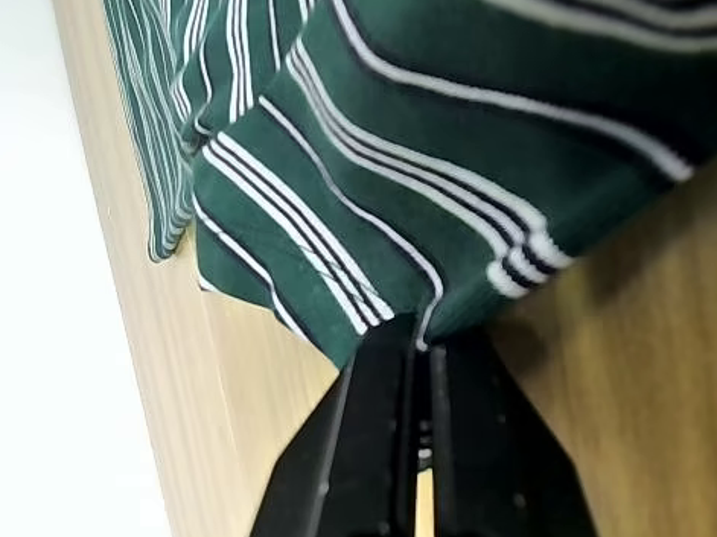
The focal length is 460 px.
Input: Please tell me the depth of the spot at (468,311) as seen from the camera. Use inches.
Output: Approx. 3.0 inches.
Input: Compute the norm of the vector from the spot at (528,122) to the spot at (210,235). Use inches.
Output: Approx. 4.2 inches.
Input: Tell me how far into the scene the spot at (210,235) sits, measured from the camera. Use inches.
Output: Approx. 5.8 inches.
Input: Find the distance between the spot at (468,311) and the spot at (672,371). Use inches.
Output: Approx. 1.4 inches.
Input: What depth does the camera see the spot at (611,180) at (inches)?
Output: Approx. 2.5 inches.
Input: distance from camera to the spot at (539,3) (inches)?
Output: Approx. 2.3 inches.
